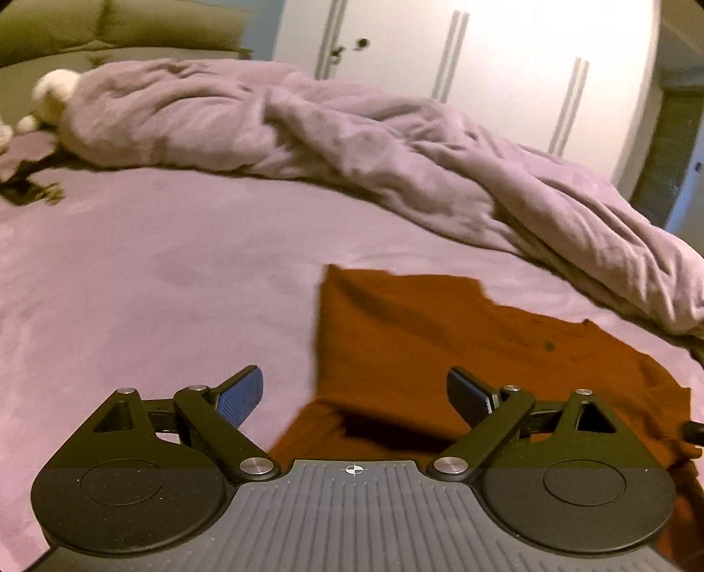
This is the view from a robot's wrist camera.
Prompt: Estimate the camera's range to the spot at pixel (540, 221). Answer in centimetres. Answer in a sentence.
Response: Along the camera's viewing axis, the spot at pixel (540, 221) is 47 cm out.

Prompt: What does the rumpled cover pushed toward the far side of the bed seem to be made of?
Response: Soft, plush fabric

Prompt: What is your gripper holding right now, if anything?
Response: Nothing; the jaws look open and empty

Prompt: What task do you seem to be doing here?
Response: You seem to be folding or handling a rust-orange garment laid on a bed.

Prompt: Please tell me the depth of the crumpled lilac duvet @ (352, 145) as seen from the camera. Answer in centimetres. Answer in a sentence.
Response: The crumpled lilac duvet @ (352, 145) sits 55 cm from the camera.

